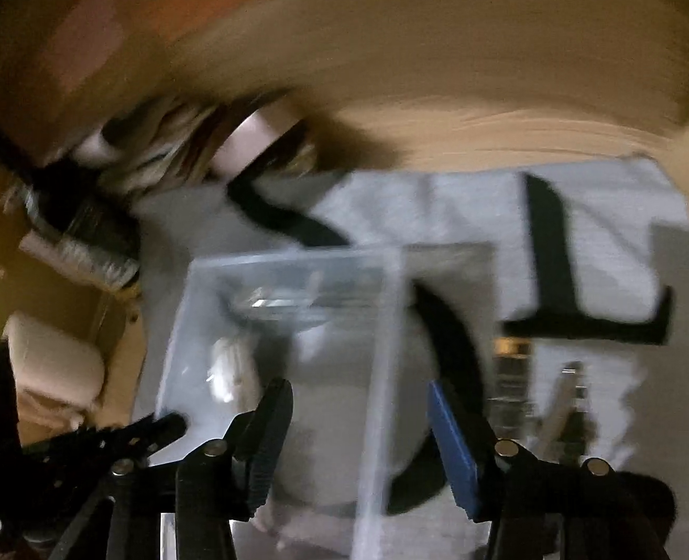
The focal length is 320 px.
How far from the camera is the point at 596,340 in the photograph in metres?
0.19

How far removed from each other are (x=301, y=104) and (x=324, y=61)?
58 millimetres

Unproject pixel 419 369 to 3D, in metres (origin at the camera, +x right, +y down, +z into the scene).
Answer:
(0.054, 0.064, 0.221)

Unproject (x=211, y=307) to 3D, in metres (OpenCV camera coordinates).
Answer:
(-0.110, 0.021, 0.251)

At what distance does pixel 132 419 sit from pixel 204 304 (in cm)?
18.1

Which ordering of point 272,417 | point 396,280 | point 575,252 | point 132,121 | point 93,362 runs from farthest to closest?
1. point 93,362
2. point 132,121
3. point 575,252
4. point 396,280
5. point 272,417

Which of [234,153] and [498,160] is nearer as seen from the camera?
[234,153]

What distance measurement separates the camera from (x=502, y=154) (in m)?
0.30

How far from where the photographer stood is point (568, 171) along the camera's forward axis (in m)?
0.25

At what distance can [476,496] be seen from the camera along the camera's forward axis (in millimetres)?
58

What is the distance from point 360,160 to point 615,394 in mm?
341

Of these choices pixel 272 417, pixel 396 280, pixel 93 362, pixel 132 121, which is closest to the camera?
pixel 272 417

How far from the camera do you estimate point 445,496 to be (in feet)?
0.57

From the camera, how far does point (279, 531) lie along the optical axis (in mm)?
188

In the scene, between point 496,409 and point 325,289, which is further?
point 325,289

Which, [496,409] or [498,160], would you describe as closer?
[496,409]

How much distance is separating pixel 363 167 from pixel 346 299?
18.1 centimetres

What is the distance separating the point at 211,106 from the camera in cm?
28.8

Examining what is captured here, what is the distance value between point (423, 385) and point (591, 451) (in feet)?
0.45

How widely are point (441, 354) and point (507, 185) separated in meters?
0.16

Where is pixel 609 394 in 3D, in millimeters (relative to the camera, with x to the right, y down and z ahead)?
(191, 78, 164)

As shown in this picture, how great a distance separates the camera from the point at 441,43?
0.22 metres

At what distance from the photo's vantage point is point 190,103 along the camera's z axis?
0.945 feet
